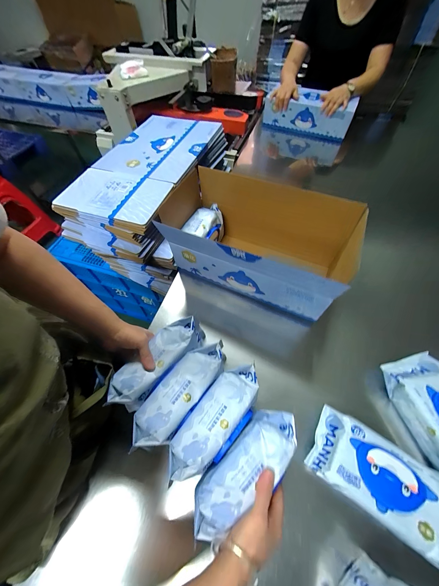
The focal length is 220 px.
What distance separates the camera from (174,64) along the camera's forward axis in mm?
969

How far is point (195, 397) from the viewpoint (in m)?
0.363

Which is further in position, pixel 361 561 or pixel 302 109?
pixel 302 109

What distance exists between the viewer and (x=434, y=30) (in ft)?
4.236

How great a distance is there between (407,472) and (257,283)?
1.341ft

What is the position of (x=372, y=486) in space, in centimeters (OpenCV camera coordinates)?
(23.7, 30.0, 33.4)

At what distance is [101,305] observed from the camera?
14.73 inches

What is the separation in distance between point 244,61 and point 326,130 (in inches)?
59.46

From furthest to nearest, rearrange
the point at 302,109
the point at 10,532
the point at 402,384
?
the point at 302,109, the point at 402,384, the point at 10,532

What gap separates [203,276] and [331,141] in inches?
38.42

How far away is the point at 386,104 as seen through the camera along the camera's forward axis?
5.606 ft

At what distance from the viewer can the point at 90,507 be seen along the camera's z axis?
1.569ft

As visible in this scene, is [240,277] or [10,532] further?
[240,277]

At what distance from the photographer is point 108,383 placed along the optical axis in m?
0.385

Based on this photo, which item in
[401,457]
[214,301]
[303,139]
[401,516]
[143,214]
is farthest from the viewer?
[303,139]

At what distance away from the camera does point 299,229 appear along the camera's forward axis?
0.594 metres

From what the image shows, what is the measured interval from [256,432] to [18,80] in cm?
273.8

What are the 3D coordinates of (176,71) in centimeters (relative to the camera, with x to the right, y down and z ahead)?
(-19.8, -100.5, 97.9)

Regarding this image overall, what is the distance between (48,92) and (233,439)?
2.467 metres

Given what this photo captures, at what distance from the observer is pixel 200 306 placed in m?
0.757

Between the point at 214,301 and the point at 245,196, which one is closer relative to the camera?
the point at 245,196

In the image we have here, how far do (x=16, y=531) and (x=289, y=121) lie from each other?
4.698ft

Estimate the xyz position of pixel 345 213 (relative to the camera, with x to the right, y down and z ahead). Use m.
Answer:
(0.281, -0.177, 0.482)
